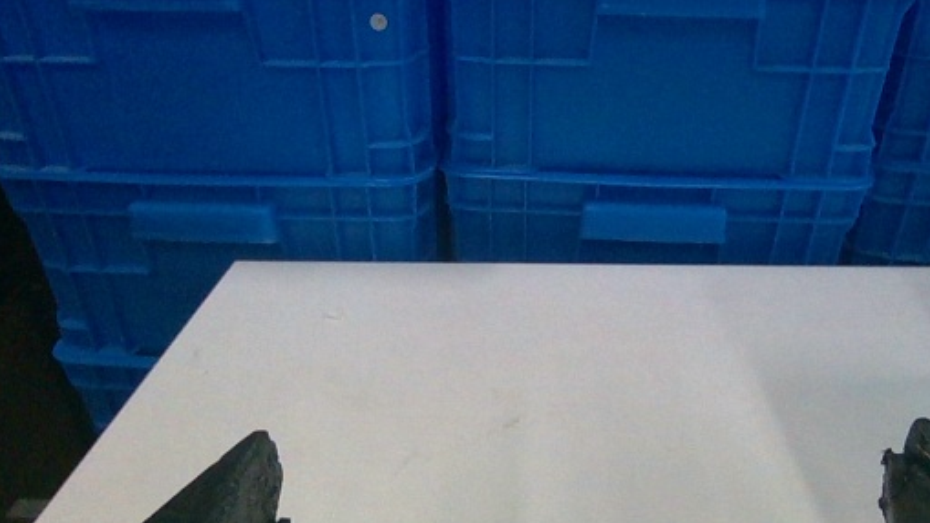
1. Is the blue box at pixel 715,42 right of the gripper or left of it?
right
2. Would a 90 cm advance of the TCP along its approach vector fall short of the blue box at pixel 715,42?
Nope
